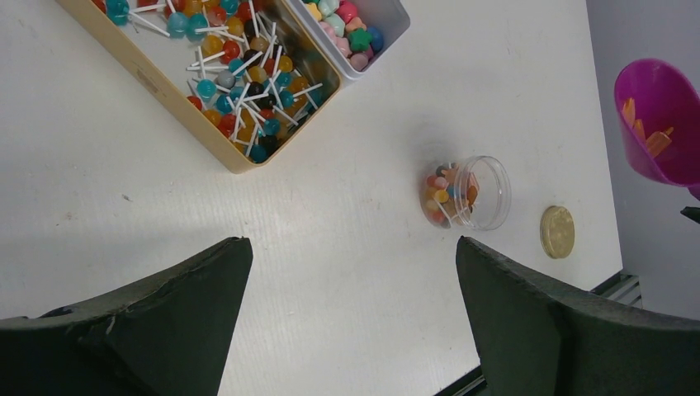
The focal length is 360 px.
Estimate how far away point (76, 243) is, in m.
0.237
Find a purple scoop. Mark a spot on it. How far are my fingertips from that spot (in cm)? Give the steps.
Where the fingertips would meet: pixel (351, 245), depth ≈ 14.9 cm
Purple scoop: pixel (652, 82), depth ≈ 25.2 cm
Ahead = object depth - fingertip depth = 25.2 - 14.9 = 10.3 cm
Right of the fingertips ≈ 21.3 cm
Down from the fingertips ≈ -10.3 cm
Distance = √(ahead² + right² + down²) = √(10.3² + 21.3² + (-10.3)²) = 25.8 cm
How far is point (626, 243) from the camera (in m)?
0.763
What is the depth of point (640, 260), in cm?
74.7
